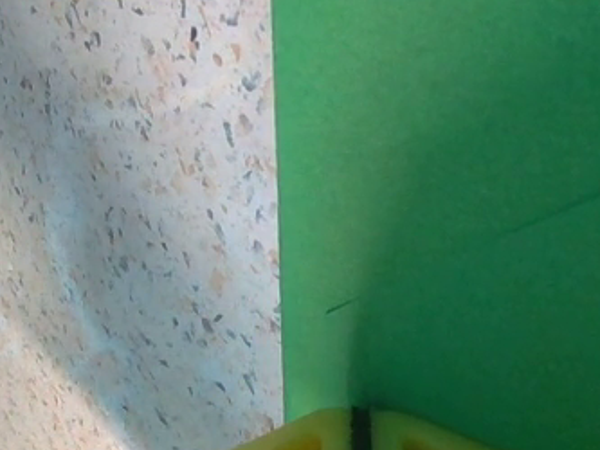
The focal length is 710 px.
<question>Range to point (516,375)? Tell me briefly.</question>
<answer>72 mm or so.</answer>
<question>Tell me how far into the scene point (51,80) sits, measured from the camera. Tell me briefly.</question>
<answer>About 143 mm from the camera.</answer>
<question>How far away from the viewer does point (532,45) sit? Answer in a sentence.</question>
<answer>Its depth is about 58 mm.</answer>
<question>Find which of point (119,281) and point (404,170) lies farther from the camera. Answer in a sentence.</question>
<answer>Point (119,281) sits farther back.</answer>
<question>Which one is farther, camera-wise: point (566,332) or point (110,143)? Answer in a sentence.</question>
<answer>Point (110,143) is farther.</answer>
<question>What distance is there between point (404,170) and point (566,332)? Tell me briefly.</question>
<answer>approx 23 mm</answer>
